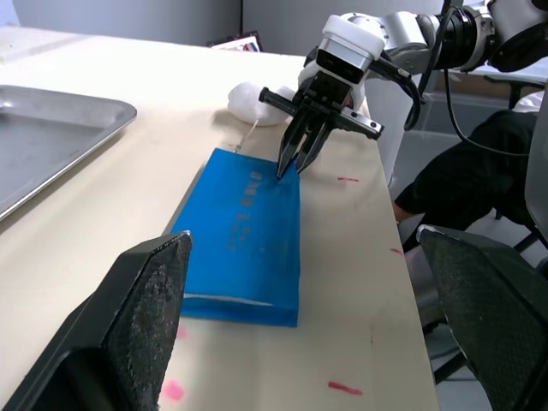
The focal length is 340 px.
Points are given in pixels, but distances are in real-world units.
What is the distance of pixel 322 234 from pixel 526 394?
186 millimetres

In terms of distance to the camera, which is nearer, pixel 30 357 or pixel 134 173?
pixel 30 357

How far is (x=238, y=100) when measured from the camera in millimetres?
387

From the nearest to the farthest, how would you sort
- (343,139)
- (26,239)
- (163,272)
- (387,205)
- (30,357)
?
(163,272), (30,357), (26,239), (387,205), (343,139)

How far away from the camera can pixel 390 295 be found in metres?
0.205

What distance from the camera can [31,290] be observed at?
192mm

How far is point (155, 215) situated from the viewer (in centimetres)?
25.2

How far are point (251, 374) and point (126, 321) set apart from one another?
0.119 m

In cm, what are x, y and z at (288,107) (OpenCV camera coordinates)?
(1.4, -9.2, 31.7)

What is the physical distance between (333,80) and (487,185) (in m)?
0.773

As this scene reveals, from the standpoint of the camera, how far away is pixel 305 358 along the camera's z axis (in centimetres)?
16.9

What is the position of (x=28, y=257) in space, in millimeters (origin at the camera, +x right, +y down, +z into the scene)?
(-157, 33, 212)

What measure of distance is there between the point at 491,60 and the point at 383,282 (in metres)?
0.295

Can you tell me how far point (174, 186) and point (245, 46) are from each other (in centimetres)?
97.6

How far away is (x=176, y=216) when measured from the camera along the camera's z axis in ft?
0.830

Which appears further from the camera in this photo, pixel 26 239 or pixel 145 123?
pixel 145 123

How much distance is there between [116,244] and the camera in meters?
0.225

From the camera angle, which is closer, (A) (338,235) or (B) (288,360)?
(B) (288,360)

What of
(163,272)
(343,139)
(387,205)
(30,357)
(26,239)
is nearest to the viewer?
(163,272)

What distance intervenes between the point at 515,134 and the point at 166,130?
896mm

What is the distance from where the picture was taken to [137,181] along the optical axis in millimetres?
287

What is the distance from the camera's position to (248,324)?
183 millimetres

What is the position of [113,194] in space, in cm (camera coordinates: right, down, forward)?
(-13.0, -0.8, 27.0)
